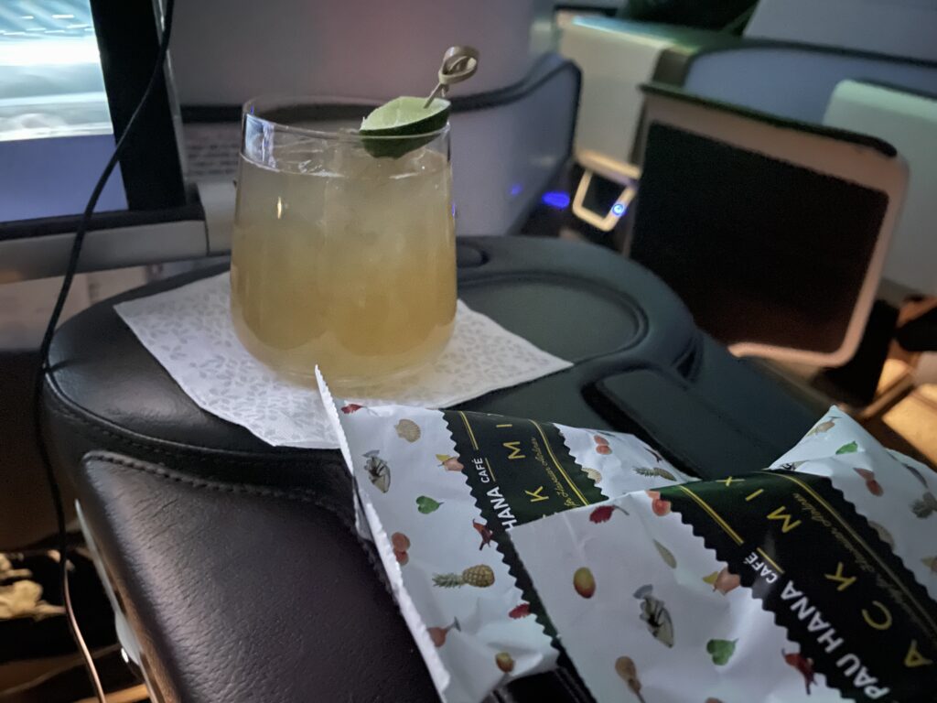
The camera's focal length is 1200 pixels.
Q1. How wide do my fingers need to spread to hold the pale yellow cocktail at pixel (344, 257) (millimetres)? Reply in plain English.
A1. Looks like 83 mm.

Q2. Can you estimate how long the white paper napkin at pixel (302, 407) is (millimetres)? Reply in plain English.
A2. Around 172 mm, longest side.

